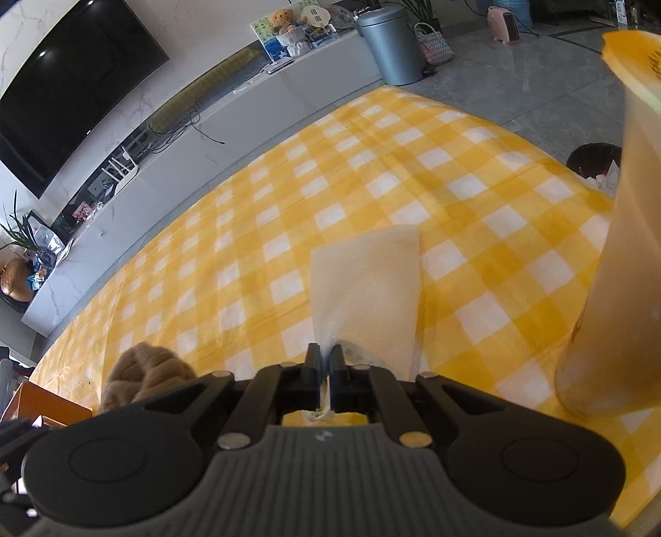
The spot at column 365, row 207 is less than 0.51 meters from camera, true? Yes
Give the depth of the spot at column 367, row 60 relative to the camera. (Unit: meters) In this image, the depth of the spot at column 367, row 60 is roughly 1.217 meters.
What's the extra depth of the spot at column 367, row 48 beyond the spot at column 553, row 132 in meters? The additional distance from the camera to the spot at column 367, row 48, beyond the spot at column 553, row 132, is 0.486 meters.
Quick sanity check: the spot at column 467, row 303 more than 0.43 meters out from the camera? No
